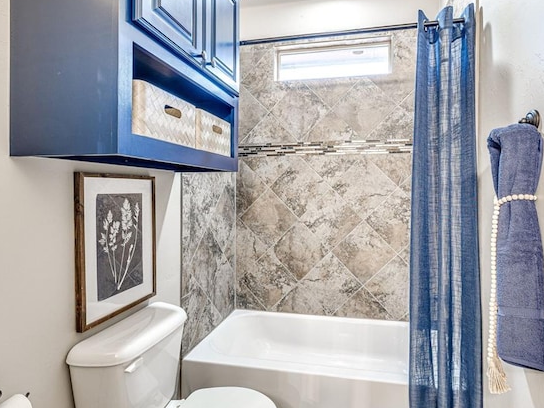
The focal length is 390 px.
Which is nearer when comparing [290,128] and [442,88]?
[442,88]

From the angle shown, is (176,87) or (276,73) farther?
(276,73)

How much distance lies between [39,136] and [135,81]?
30cm

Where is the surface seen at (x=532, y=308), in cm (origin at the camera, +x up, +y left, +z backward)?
(-24, -59, -91)

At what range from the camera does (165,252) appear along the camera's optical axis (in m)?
1.95

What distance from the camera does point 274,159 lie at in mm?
2894

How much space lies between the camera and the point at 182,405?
1647 millimetres

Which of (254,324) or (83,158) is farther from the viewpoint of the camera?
(254,324)

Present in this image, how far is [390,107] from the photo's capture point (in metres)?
2.68

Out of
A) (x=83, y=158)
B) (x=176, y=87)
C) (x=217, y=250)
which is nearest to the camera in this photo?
(x=83, y=158)

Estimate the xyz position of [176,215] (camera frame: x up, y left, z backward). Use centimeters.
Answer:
(-6, 51, -206)

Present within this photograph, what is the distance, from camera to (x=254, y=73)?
2.91 metres

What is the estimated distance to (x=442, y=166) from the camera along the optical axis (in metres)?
1.63

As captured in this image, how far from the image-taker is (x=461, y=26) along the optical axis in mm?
1649

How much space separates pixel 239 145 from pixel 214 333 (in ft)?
4.41

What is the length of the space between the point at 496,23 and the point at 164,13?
3.71 ft

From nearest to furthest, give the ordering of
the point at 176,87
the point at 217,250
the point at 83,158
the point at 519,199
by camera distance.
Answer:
the point at 519,199 → the point at 83,158 → the point at 176,87 → the point at 217,250

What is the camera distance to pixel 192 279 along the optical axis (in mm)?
2245

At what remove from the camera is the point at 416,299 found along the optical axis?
166 cm

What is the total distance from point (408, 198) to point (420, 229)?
1.09 metres

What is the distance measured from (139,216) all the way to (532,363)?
4.62ft

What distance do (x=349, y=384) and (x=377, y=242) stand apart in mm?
1091

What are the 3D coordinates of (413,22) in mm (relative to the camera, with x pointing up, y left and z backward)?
(1216, -945, -2627)
